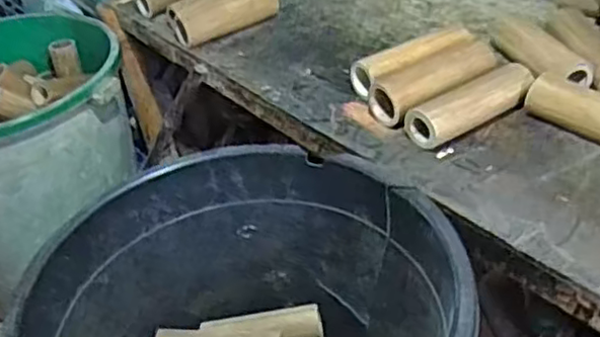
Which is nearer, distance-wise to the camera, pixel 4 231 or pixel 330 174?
pixel 330 174

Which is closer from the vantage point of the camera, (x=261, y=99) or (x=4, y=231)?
(x=261, y=99)

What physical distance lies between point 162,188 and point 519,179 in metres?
0.45

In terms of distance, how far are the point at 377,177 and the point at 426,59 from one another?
0.20m

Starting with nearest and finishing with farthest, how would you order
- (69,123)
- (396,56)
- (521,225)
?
1. (521,225)
2. (396,56)
3. (69,123)

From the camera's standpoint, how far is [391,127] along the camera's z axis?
893 mm

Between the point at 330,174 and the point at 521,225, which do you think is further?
the point at 330,174

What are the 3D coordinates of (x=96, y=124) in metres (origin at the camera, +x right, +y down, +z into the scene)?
(-0.359, -0.077, 1.163)

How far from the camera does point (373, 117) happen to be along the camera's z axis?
918mm

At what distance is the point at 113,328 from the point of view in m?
0.87

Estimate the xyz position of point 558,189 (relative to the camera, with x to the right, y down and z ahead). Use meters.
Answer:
(0.293, 0.025, 0.777)

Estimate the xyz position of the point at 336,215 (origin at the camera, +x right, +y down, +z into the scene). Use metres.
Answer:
(0.049, 0.062, 0.896)

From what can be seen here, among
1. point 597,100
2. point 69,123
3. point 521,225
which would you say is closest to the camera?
point 521,225

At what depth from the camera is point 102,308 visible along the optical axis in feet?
2.79

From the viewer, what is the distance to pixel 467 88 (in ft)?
2.87

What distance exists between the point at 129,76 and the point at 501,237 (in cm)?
93.8

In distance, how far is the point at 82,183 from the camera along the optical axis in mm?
1189

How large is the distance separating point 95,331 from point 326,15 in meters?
0.67

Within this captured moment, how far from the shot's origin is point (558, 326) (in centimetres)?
96.4

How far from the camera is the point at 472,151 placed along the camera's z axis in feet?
2.79

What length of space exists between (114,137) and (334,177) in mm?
562

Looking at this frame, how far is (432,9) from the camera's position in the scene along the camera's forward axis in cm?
118.8

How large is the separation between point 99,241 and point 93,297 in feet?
0.23
